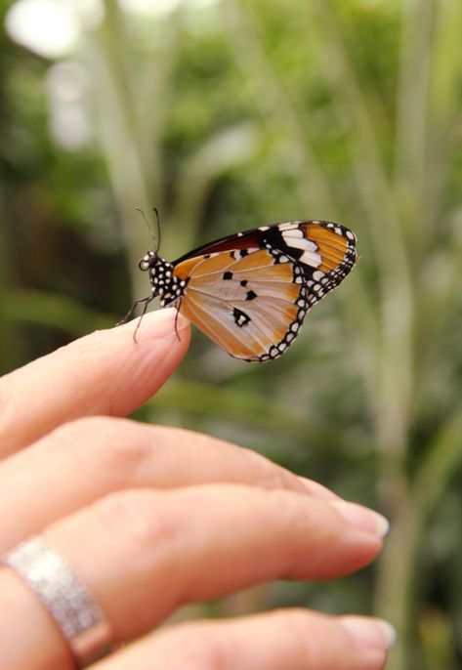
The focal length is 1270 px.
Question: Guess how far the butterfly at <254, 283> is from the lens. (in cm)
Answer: about 23.0 cm

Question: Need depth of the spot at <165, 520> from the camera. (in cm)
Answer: about 17.0 cm

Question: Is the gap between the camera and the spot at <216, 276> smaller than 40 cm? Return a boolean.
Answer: true

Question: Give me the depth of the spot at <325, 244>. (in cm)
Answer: about 23.9 cm

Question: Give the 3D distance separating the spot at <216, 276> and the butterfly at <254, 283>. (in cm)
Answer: about 0.8 cm

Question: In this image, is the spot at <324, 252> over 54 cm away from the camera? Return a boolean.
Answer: false

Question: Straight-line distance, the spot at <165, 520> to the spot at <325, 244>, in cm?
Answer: about 8.5 cm

